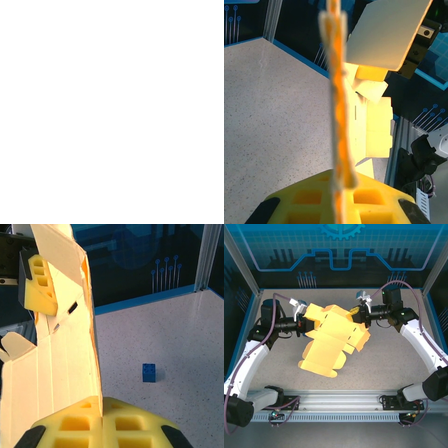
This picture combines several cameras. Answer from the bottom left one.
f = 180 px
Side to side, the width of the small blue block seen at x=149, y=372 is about 0.032m.
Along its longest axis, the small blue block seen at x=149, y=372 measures 0.050m.
